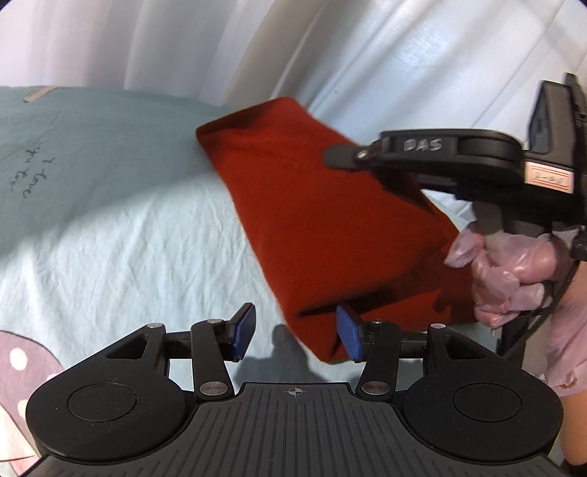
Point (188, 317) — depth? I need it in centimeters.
Looks like 18 cm.
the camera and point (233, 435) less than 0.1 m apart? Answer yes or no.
Yes.
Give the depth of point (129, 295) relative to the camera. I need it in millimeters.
Somewhere near 168 mm.
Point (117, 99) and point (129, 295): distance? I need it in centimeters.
Best guess: 31 cm.
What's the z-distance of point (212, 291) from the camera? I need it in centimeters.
Looks like 20 cm.
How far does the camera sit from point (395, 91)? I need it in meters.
Close to 0.42 m.
